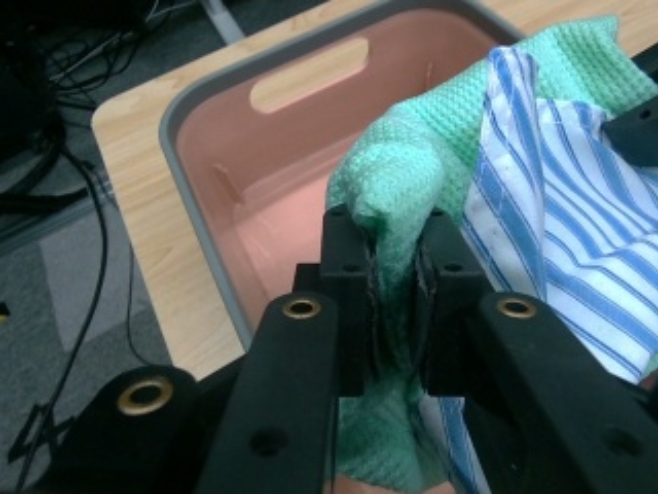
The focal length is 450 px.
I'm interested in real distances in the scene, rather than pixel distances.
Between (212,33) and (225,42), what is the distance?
8.7 centimetres

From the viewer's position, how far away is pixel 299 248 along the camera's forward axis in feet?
0.945

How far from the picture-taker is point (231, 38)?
154.8 centimetres

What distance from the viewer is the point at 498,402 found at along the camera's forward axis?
0.215 ft

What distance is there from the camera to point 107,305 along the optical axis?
109.0 cm

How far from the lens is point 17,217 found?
128.6 cm

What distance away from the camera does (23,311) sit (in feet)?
3.697

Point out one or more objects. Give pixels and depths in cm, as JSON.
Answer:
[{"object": "blue-striped cloth", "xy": [582, 219], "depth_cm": 12.4}, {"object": "green waffle cloth", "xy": [399, 167], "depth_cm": 9.5}]

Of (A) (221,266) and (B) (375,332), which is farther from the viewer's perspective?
(A) (221,266)

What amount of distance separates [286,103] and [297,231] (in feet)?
0.268

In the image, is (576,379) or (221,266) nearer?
(576,379)

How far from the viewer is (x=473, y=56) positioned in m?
0.268

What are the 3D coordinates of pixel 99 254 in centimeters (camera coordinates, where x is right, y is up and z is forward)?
(-58.7, -1.9, 117.3)

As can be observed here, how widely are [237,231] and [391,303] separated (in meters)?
0.221

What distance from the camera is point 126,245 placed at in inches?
46.05

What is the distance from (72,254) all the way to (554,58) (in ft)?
4.214

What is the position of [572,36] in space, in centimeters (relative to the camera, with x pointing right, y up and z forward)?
(7.8, 6.8, 13.8)

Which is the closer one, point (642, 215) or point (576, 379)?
point (576, 379)
